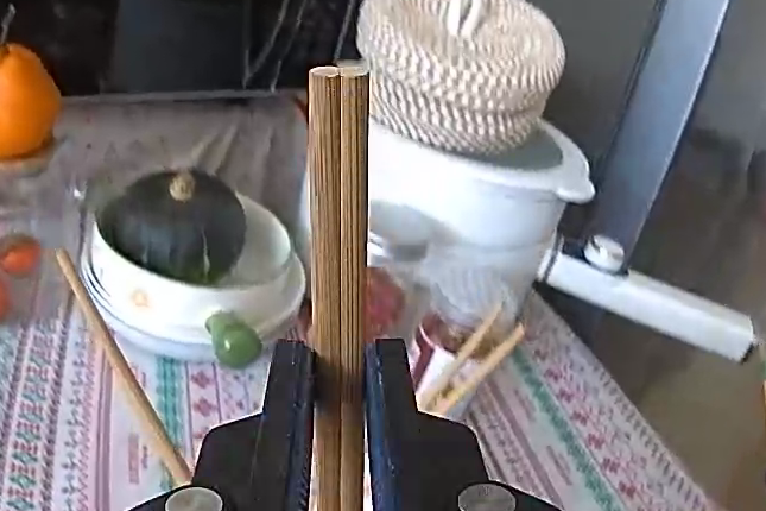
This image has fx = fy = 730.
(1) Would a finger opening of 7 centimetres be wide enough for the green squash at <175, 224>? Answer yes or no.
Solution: No
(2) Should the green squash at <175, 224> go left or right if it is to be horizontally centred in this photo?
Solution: Right
